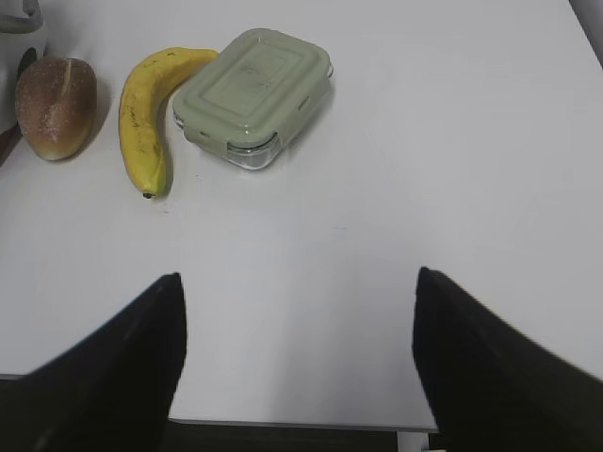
How far left or right should I steer the arm to line up with the bread at 55,105?
Options: 21.0 cm to the right | 21.0 cm to the left
21.0 cm to the left
In end-effector terms, how much left/right and up/down until the tool tip points at the banana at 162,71?
Options: 13.0 cm to the right, 0.6 cm up | 13.0 cm to the left, 0.6 cm up
13.0 cm to the left, 0.6 cm up
What is the forward (approach-axis) distance from the jaw tips to the banana?
Options: 38.5 cm | 24.0 cm | 14.9 cm
38.5 cm
How far away along the pointing direction is the bread at 55,105 from the gripper fingertips?
Options: 32.0 cm | 16.2 cm
32.0 cm
